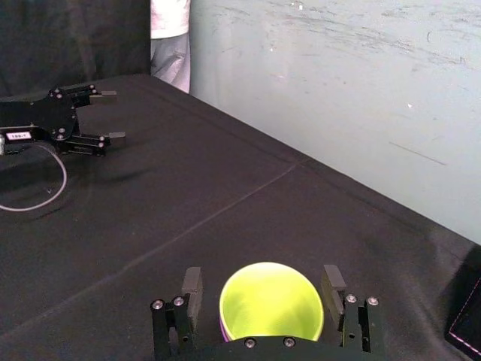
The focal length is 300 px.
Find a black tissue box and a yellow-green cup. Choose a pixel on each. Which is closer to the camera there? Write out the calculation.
Black tissue box: pixel (463, 335), depth ≈ 24.8 cm
Yellow-green cup: pixel (267, 298), depth ≈ 22.4 cm
Comparison: 22.4 < 24.8
Answer: yellow-green cup
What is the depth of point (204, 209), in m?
0.387
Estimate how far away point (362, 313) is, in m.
0.149
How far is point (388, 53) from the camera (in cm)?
58.8
